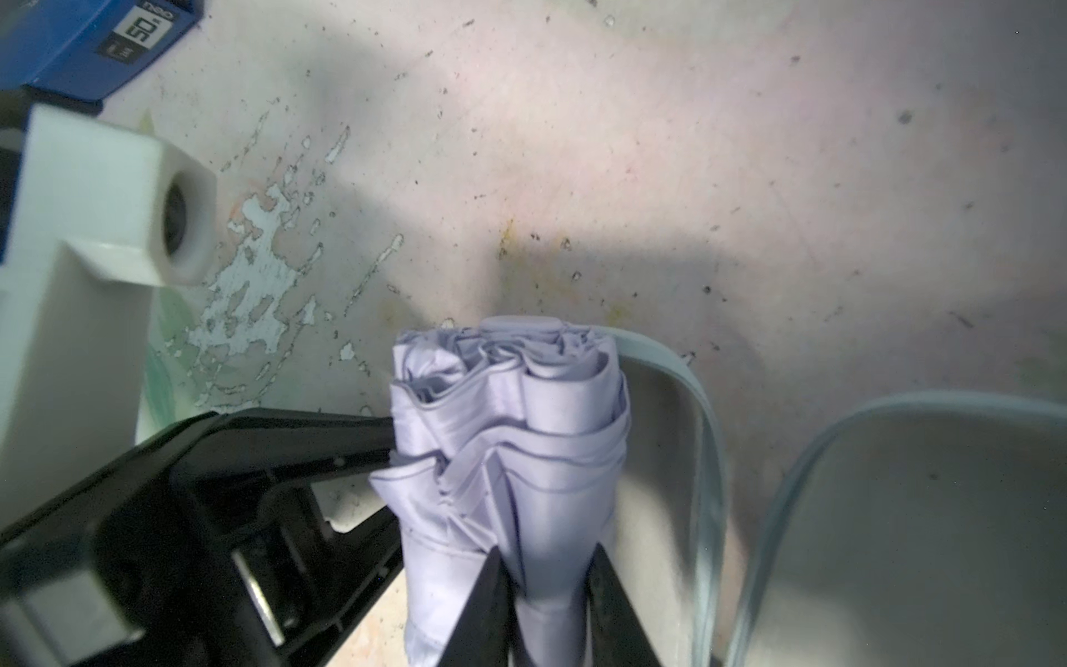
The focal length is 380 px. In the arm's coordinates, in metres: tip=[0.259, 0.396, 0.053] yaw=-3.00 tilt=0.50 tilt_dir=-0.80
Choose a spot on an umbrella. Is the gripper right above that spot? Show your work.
Umbrella: pixel (520, 432)
Going straight down, the gripper lands at: (540, 559)
Error right in the picture ≈ 0.001 m
Error up in the picture ≈ 0.035 m
Picture right, in the arm's axes = (cos(yaw), sin(yaw)) = (cos(-3.00), sin(-3.00)) = (-0.990, -0.141)
Picture up, in the arm's axes = (-sin(yaw), cos(yaw)) = (0.141, -0.990)
Move = error right · picture right + error up · picture up = 0.001 · (-0.990, -0.141) + 0.035 · (0.141, -0.990) = (0.004, -0.035) m
Target = tip + move = (0.259, 0.396) + (0.004, -0.035) = (0.263, 0.361) m
Length of the move = √(0.004² + (-0.035)²) = 0.035 m
Lined up (within 0.02 m)? 0.035 ≥ 0.02, so no
